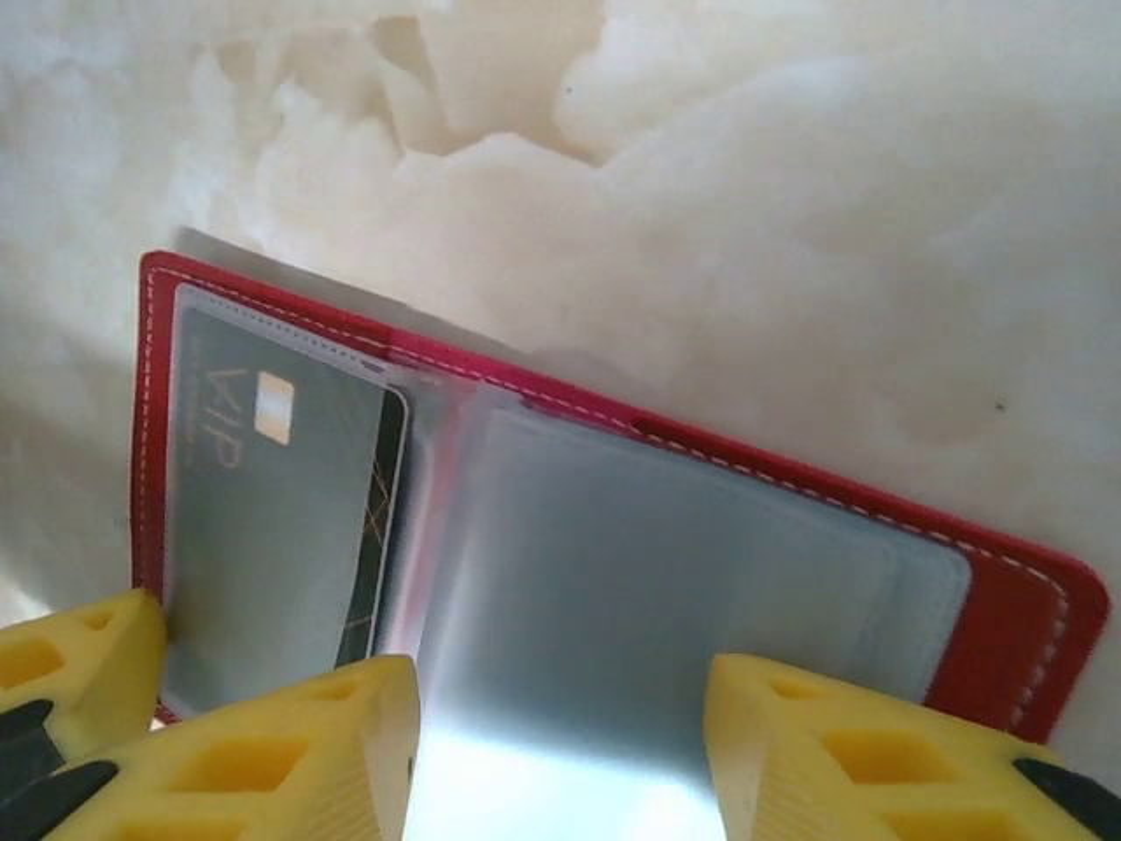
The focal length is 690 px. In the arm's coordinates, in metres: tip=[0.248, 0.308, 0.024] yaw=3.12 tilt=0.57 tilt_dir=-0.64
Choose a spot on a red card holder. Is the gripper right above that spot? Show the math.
Red card holder: pixel (1034, 614)
Where the gripper would land: (596, 658)
Offset right in the image ≈ 0.054 m
Offset up in the image ≈ 0.015 m
Image right, in the arm's axes = (cos(yaw), sin(yaw)) = (cos(3.12), sin(3.12)) = (-1.000, 0.022)
Image up, in the arm's axes = (-sin(yaw), cos(yaw)) = (-0.022, -1.000)
Move = offset right × image right + offset up × image up = 0.054 × (-1.000, 0.022) + 0.015 × (-0.022, -1.000) = (-0.054, -0.014) m
Target = tip + move = (0.248, 0.308) + (-0.054, -0.014) = (0.194, 0.294) m
Length of the move = √((-0.054)² + (-0.014)²) = 0.056 m
Lined up (within 0.02 m)? 0.056 ≥ 0.02, so no
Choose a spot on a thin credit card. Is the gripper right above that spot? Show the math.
Thin credit card: pixel (286, 442)
Where the gripper would land: (596, 658)
Offset right in the image ≈ -0.056 m
Offset up in the image ≈ 0.030 m
Image right, in the arm's axes = (cos(yaw), sin(yaw)) = (cos(3.12), sin(3.12)) = (-1.000, 0.022)
Image up, in the arm's axes = (-sin(yaw), cos(yaw)) = (-0.022, -1.000)
Move = offset right × image right + offset up × image up = -0.056 × (-1.000, 0.022) + 0.030 × (-0.022, -1.000) = (0.055, -0.031) m
Target = tip + move = (0.248, 0.308) + (0.055, -0.031) = (0.303, 0.277) m
Length of the move = √(0.055² + (-0.031)²) = 0.063 m
Lined up (within 0.02 m)? 0.063 ≥ 0.02, so no
